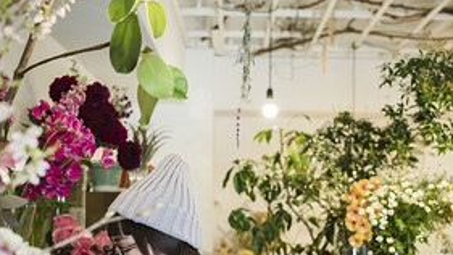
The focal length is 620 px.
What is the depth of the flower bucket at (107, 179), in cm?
232.8
